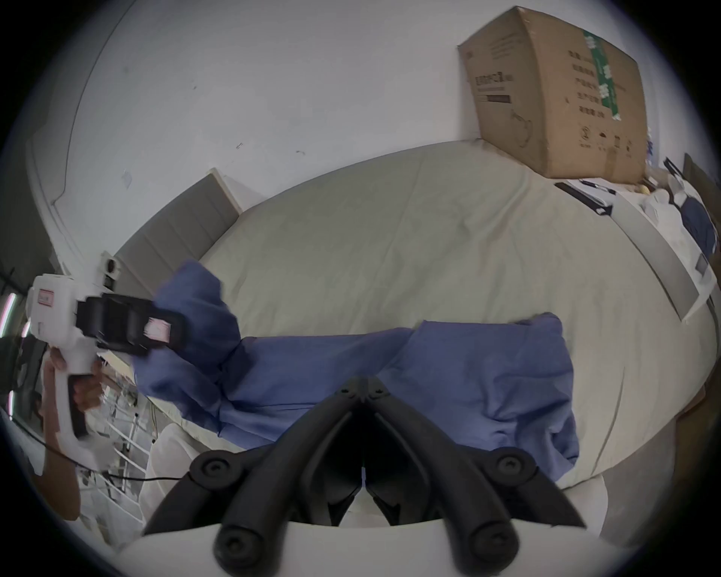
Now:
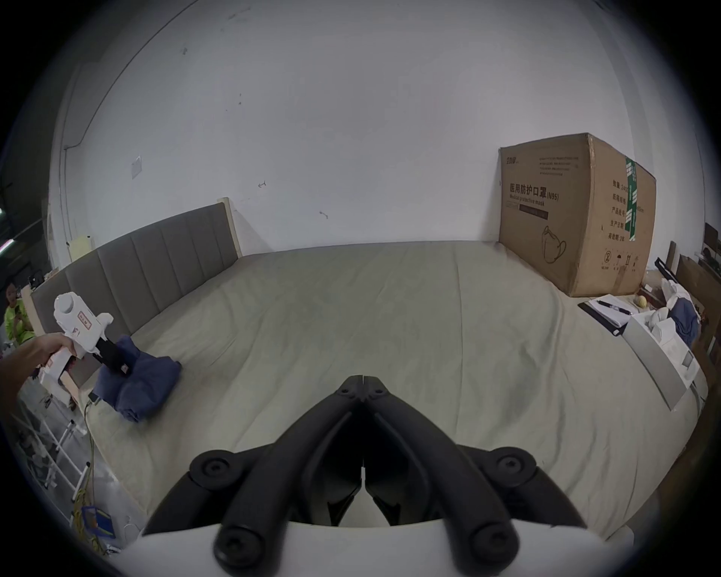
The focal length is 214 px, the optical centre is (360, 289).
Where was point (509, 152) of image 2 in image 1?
[466, 48]
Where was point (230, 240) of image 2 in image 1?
[227, 202]
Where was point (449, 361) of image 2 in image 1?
[380, 241]
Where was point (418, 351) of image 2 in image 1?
[356, 239]
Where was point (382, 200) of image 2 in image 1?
[349, 123]
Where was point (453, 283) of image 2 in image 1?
[411, 179]
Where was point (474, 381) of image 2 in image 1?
[398, 254]
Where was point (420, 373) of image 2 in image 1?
[352, 255]
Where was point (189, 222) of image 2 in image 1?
[185, 201]
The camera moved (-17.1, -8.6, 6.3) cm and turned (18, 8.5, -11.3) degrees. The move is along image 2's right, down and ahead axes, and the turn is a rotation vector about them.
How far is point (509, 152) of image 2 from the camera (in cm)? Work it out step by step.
Same point in image 1: (466, 48)
Lens distortion: too large to triangulate
Depth ≈ 69.0 cm
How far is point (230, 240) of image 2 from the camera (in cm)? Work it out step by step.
Same point in image 1: (227, 202)
Lens distortion: too large to triangulate
Depth ≈ 108.4 cm
